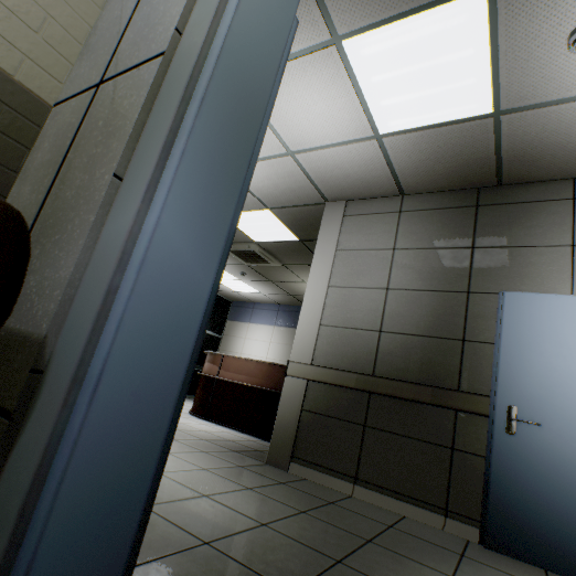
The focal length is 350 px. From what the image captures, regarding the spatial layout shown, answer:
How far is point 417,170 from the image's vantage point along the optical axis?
372 centimetres

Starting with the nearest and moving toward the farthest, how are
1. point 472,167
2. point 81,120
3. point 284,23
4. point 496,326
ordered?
point 284,23, point 81,120, point 496,326, point 472,167

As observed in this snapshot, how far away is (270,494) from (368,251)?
9.00 feet

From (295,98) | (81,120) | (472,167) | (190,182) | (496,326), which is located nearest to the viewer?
(190,182)

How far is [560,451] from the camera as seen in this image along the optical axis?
8.19 feet

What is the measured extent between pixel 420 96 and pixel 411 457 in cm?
312

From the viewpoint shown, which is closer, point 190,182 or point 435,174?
point 190,182

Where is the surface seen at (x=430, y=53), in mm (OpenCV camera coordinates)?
(1028, -1674, 2542)

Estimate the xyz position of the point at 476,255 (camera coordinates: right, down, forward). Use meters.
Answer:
(1.91, -0.32, 3.51)

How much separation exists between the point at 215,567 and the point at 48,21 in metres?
2.28

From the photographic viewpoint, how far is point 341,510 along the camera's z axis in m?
2.74

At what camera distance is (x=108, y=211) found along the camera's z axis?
0.91m

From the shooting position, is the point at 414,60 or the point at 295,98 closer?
the point at 414,60

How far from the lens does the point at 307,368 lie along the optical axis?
397 cm

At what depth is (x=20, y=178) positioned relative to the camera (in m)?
1.29

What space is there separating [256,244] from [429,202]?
347 centimetres

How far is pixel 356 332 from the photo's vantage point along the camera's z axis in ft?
12.7

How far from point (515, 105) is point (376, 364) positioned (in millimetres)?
2545

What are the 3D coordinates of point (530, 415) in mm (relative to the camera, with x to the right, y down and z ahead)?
(1887, 994, 2651)

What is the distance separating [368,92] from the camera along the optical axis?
2976 millimetres

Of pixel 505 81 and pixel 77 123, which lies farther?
pixel 505 81

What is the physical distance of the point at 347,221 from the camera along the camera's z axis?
4.49 m

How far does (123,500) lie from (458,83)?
3252mm
